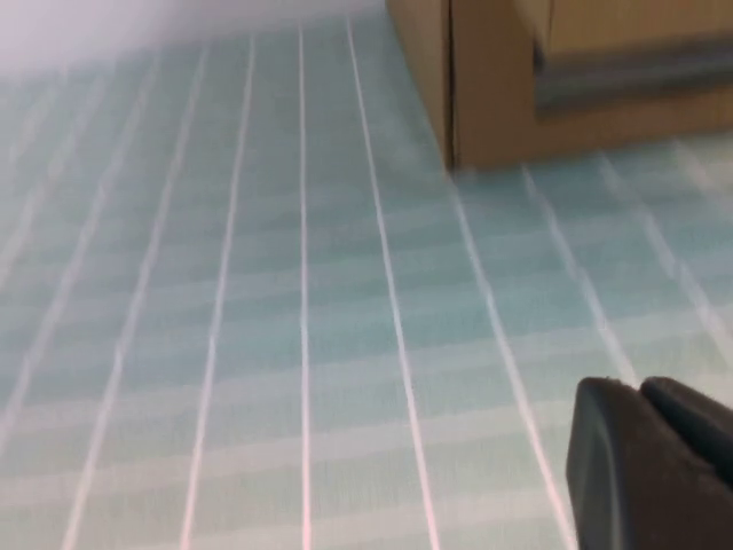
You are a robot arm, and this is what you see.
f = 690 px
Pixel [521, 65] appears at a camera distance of 39.8 centimetres.
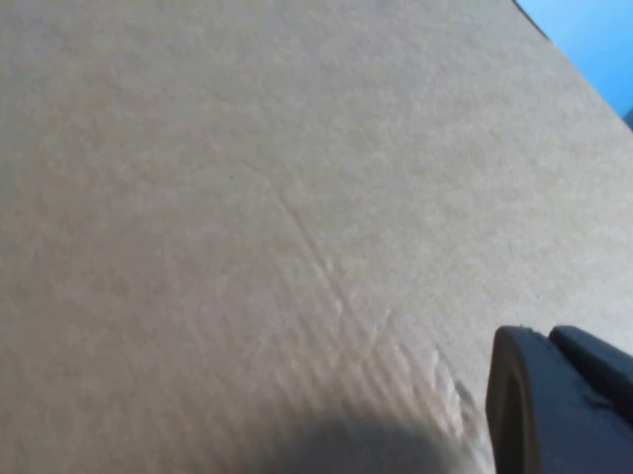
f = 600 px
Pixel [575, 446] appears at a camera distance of 7.5 centimetres.
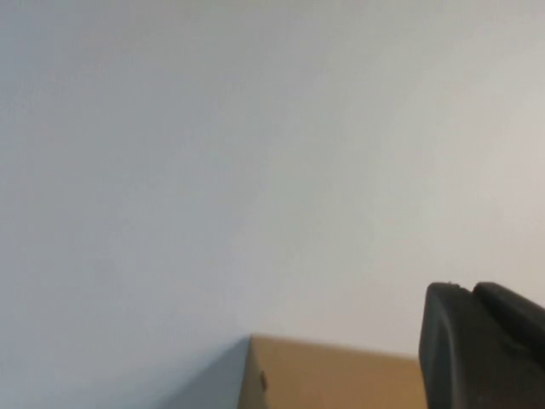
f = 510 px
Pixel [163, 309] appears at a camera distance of 47.6 centimetres.
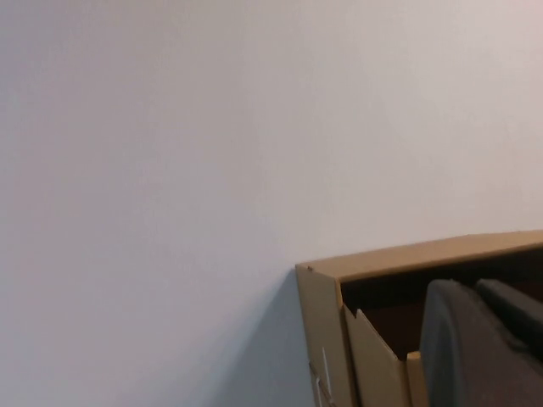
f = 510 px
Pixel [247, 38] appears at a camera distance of 46.0 centimetres.
